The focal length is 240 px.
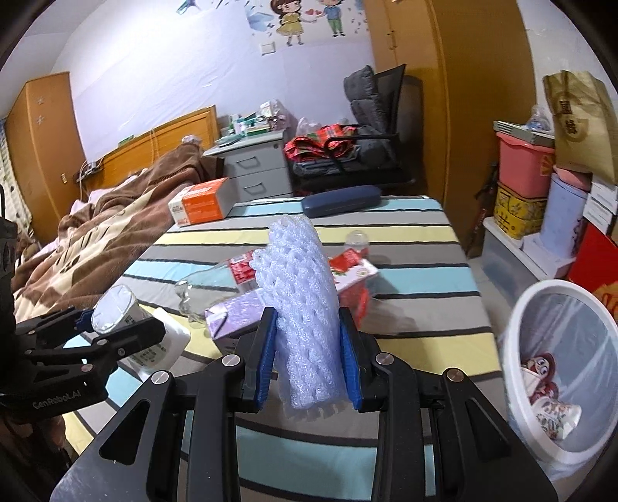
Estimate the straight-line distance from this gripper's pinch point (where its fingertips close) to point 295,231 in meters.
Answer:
0.051

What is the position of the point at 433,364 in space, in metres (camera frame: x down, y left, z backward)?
(0.094, -0.113, -0.168)

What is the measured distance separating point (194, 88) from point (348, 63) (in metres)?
1.009

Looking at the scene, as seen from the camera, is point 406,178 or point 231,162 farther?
point 231,162

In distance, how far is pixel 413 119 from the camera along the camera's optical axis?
2.675 feet

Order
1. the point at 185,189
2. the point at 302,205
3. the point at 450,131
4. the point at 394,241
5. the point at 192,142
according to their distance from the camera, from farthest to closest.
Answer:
1. the point at 192,142
2. the point at 450,131
3. the point at 185,189
4. the point at 302,205
5. the point at 394,241

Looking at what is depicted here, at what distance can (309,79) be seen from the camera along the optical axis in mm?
1167

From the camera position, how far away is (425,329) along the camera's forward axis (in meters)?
0.199

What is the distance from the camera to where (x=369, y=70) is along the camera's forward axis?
625mm

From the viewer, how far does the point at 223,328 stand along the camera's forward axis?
17.7 cm

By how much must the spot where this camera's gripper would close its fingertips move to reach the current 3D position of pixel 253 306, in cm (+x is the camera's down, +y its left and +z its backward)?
(0.5, 4.2, -6.5)

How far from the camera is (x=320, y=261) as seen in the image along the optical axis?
0.118 metres

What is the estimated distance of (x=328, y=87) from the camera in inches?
46.98

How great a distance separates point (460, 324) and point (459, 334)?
0.013 metres

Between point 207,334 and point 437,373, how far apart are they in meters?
0.234

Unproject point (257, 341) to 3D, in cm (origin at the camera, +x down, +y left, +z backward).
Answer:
(3.3, 1.7, -8.6)

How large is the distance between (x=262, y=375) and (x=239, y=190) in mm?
1139

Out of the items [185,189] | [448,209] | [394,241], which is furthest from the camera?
[448,209]

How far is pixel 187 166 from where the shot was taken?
0.948 m

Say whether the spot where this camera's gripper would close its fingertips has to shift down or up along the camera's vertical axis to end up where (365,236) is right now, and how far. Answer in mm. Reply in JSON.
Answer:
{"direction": "up", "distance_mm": 59}

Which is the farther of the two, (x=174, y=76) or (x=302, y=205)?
(x=174, y=76)

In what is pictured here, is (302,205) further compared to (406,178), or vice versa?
(406,178)

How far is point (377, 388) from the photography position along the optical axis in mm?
65

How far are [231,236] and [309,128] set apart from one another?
0.974m

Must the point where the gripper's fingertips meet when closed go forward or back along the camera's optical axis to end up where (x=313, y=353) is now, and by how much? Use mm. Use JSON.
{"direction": "back", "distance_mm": 37}

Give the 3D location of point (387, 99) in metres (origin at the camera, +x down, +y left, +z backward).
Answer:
(-0.581, -0.314, -0.705)

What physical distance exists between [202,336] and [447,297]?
27.3 centimetres
